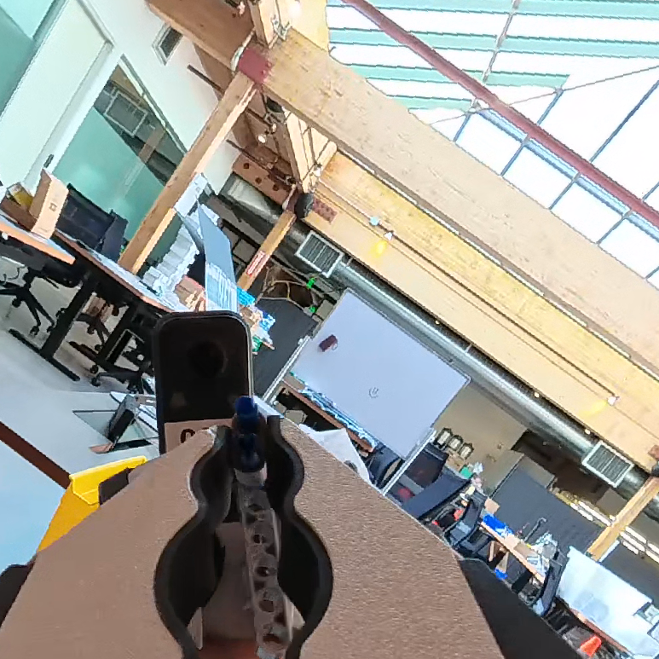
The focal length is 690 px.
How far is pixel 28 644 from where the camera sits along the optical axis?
7.2 centimetres

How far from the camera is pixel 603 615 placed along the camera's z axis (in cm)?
426.0

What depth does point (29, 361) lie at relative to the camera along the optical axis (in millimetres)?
4142

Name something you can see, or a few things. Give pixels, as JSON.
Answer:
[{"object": "small blue pin", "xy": [242, 424]}]

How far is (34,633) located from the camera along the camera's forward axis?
0.074 meters
